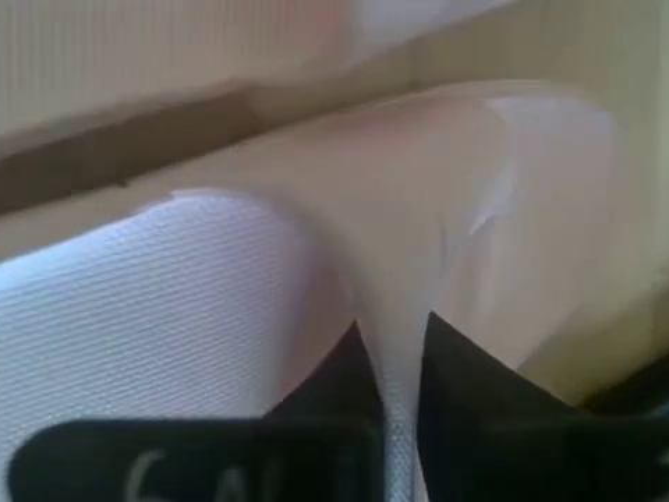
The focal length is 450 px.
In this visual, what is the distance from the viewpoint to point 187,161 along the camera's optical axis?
12.2 centimetres

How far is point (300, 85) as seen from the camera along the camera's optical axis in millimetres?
124

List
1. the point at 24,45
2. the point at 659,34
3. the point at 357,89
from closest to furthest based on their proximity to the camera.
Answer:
the point at 24,45 < the point at 357,89 < the point at 659,34

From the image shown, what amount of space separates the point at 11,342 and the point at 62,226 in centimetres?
3.1

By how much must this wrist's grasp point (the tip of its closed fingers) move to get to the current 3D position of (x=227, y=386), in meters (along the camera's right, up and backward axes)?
(-0.048, -0.022, -0.029)

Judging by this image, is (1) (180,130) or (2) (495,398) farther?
(1) (180,130)

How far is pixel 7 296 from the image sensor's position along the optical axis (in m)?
0.112

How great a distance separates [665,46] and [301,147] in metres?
0.140

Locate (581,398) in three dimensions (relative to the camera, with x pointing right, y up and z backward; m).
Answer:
(0.117, -0.070, -0.208)

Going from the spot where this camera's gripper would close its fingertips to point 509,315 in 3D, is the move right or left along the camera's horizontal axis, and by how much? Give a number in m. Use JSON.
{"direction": "right", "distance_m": 0.052}

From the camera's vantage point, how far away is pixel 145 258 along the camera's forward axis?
118 millimetres

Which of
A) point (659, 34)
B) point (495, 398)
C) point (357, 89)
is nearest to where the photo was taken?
point (495, 398)

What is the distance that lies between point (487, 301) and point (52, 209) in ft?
0.462

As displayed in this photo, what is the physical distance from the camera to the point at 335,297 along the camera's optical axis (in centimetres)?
13.8

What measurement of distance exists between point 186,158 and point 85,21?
0.037 metres

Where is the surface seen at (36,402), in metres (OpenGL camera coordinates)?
(-0.077, -0.039, -0.122)

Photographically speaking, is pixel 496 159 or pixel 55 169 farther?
pixel 496 159

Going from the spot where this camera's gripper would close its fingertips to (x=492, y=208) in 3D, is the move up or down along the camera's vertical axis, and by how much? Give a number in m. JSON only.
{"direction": "up", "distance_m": 0.033}

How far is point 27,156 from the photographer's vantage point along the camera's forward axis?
112mm

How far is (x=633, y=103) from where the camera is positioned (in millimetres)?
160

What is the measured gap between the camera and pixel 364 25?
0.124 m

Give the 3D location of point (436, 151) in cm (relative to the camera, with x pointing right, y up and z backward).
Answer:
(3.1, 3.0, -13.5)

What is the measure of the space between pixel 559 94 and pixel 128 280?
0.145 meters

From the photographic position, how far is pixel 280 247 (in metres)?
0.127

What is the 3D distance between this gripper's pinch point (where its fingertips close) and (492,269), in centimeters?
7.0

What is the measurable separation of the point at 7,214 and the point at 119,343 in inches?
1.62
